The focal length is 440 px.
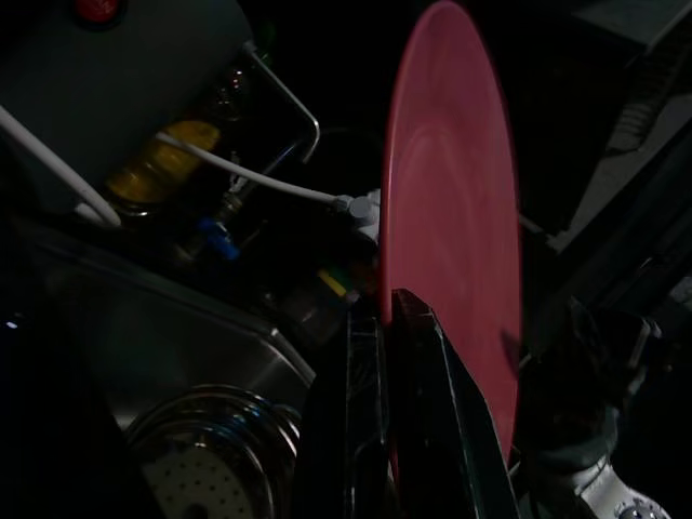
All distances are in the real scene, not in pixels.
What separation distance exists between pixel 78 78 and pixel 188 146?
0.145m

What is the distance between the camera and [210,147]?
527 mm

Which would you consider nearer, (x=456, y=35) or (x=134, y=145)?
(x=456, y=35)

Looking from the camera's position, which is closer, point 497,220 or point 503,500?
point 503,500

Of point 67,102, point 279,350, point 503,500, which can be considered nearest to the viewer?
point 503,500

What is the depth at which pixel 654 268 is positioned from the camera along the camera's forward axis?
826 mm

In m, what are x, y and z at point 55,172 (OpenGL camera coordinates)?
(-0.218, 0.061, -0.321)

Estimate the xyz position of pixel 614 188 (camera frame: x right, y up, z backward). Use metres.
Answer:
(0.514, 0.129, -0.858)

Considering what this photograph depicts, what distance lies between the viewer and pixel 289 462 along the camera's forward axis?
1.402ft

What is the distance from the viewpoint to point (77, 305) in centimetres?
39.6

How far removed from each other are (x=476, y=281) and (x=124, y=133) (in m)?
0.316

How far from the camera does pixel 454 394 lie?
0.071 meters

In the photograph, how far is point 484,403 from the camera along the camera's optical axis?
0.071 m

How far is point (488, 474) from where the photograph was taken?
0.062 m

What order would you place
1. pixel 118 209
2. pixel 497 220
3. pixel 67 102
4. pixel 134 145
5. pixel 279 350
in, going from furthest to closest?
1. pixel 279 350
2. pixel 118 209
3. pixel 134 145
4. pixel 67 102
5. pixel 497 220

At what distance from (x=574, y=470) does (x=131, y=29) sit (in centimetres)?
44.9

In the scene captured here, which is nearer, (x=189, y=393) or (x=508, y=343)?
(x=508, y=343)

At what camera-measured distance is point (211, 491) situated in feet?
1.289

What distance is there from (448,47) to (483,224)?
0.330 feet

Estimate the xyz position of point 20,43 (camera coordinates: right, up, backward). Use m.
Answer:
(-0.253, 0.161, -0.334)

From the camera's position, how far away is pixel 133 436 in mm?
365

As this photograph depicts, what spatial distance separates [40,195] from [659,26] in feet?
1.953

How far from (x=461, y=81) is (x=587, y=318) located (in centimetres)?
19.3
